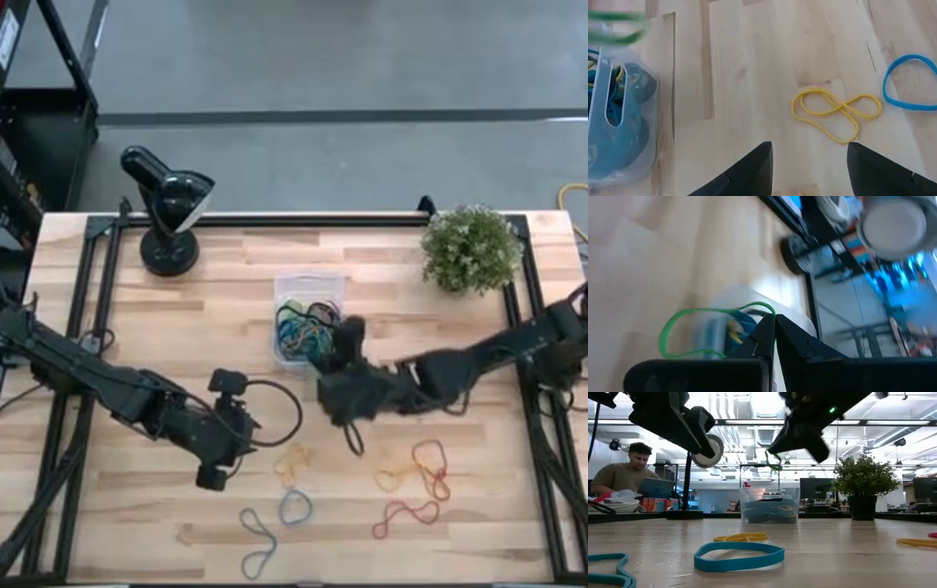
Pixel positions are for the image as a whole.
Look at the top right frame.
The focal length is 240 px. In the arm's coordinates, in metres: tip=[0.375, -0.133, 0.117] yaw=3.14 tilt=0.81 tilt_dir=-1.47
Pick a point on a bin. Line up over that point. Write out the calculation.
Bin: at (594, 124)
Where the gripper would land: (815, 187)
Offset right in the picture ≈ -0.153 m
Offset up in the picture ≈ 0.034 m
Picture right, in the arm's axes = (cos(yaw), sin(yaw)) = (cos(3.14), sin(3.14)) = (-1.000, 0.002)
Picture up, in the arm's axes = (-sin(yaw), cos(yaw)) = (-0.002, -1.000)
Move = offset right · picture right + offset up · picture up = -0.153 · (-1.000, 0.002) + 0.034 · (-0.002, -1.000) = (0.153, -0.034) m
Target = tip + move = (0.375, -0.133) + (0.153, -0.034) = (0.528, -0.167) m
Distance to move = √(0.153² + (-0.034)²) = 0.157 m
Lined up already (within 0.02 m)? 0.157 ≥ 0.02, so no
